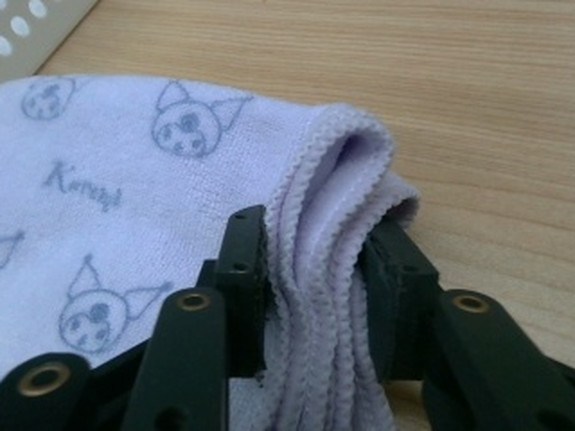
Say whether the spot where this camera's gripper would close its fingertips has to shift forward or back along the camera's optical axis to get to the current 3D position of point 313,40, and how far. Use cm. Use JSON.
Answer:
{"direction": "forward", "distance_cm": 5.6}

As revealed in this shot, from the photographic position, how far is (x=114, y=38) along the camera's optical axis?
21.1 cm

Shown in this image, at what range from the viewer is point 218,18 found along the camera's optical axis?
0.195m

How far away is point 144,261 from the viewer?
0.087 meters

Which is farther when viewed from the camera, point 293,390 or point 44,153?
point 44,153

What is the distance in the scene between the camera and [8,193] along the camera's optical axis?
0.117 metres

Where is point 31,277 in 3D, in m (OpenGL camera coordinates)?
(-0.073, -0.018, -0.109)

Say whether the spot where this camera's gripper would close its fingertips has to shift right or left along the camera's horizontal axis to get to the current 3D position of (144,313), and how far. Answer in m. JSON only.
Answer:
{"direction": "left", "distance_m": 0.036}

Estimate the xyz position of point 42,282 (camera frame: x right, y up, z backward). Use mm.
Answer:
(-69, -19, -107)

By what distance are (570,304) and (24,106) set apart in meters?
0.169

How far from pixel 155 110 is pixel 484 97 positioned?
0.349ft

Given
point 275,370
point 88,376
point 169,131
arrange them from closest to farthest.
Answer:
point 88,376 < point 275,370 < point 169,131

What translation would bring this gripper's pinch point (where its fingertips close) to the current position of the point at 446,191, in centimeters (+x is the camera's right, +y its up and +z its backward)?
(4.3, 1.4, -0.6)

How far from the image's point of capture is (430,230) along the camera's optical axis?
0.114 metres

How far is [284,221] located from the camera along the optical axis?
0.265 ft

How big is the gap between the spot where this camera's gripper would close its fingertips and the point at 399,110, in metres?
0.061

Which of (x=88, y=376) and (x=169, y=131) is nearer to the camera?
(x=88, y=376)

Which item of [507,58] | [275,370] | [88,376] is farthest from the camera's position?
[507,58]

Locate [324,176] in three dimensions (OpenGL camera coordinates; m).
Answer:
(0.008, 0.008, -0.086)

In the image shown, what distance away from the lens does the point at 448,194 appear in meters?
0.118

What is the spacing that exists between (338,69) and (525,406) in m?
0.136

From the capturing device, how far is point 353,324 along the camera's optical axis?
82 millimetres

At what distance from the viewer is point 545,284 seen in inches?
3.93

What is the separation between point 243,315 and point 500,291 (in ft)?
0.231

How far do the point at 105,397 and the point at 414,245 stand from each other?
0.061 m

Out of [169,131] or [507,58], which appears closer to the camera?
[169,131]
